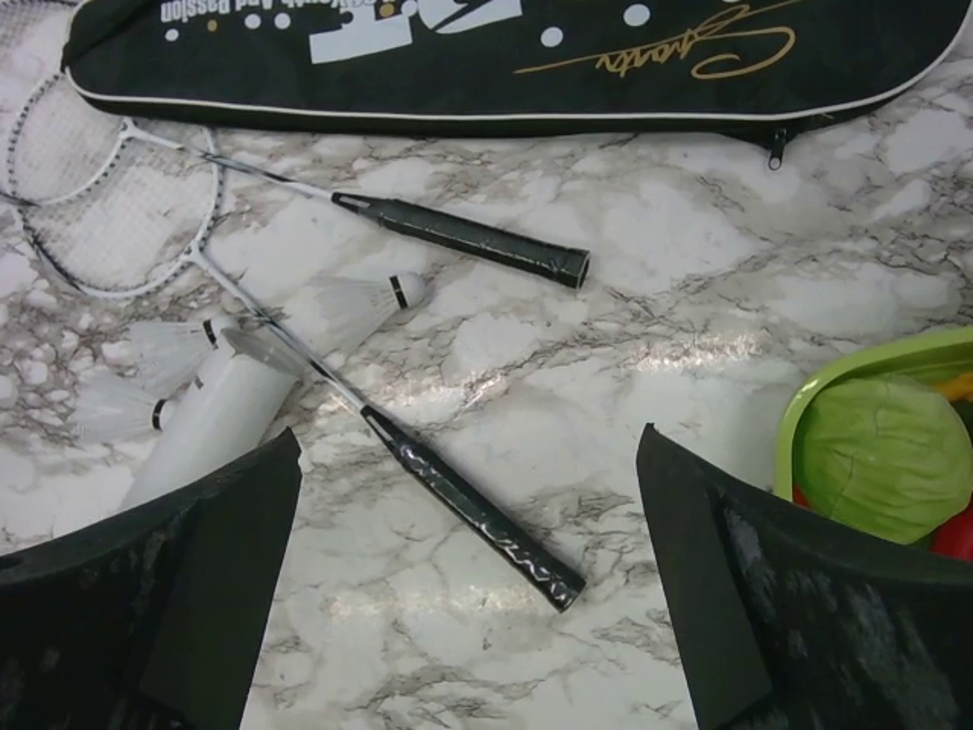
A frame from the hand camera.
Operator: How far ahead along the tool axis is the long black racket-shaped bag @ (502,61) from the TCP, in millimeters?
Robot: About 389 millimeters along the axis.
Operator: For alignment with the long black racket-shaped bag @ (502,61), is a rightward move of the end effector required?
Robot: Yep
